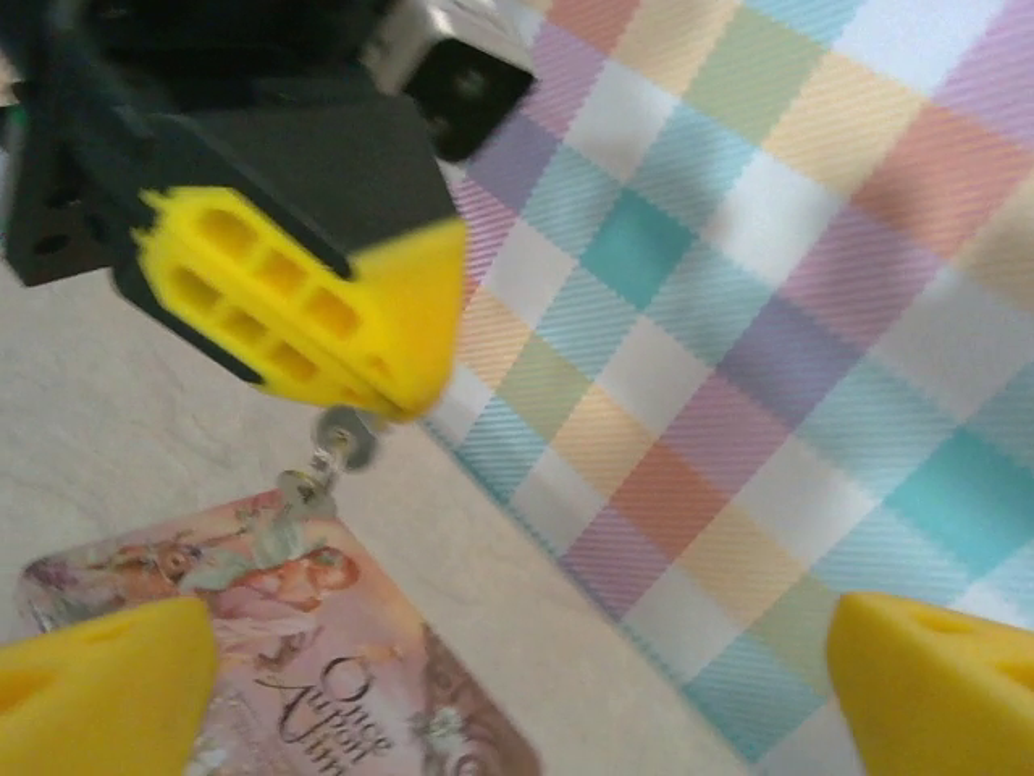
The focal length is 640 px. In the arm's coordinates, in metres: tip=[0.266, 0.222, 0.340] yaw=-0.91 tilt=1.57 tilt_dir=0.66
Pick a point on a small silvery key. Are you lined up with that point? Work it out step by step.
Small silvery key: pixel (344, 434)
Going straight down, the gripper lands: below the image
Error right in the image ≈ -0.034 m
Error up in the image ≈ 0.052 m
Image right, in the arm's axes = (cos(yaw), sin(yaw)) = (cos(-0.91), sin(-0.91)) = (0.614, -0.790)
Image up, in the arm's axes = (-sin(yaw), cos(yaw)) = (0.790, 0.614)
Move = error right × image right + error up × image up = -0.034 × (0.614, -0.790) + 0.052 × (0.790, 0.614) = (0.020, 0.059) m
Goal = tip + move = (0.266, 0.222) + (0.020, 0.059) = (0.286, 0.281) m
Length of the move = √(0.020² + 0.059²) = 0.062 m
Lined up (within 0.02 m)? 0.062 ≥ 0.02, so no
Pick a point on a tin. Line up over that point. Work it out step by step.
Tin: pixel (307, 663)
Going straight down, the gripper lands: below the image
Error right in the image ≈ 0.008 m
Error up in the image ≈ 0.170 m
Image right, in the arm's axes = (cos(yaw), sin(yaw)) = (cos(-0.91), sin(-0.91)) = (0.614, -0.790)
Image up, in the arm's axes = (-sin(yaw), cos(yaw)) = (0.790, 0.614)
Move = error right × image right + error up × image up = 0.008 × (0.614, -0.790) + 0.170 × (0.790, 0.614) = (0.139, 0.098) m
Goal = tip + move = (0.266, 0.222) + (0.139, 0.098) = (0.405, 0.320) m
Length of the move = √(0.139² + 0.098²) = 0.170 m
Lined up to begin with (within 0.02 m)? 0.170 ≥ 0.02, so no
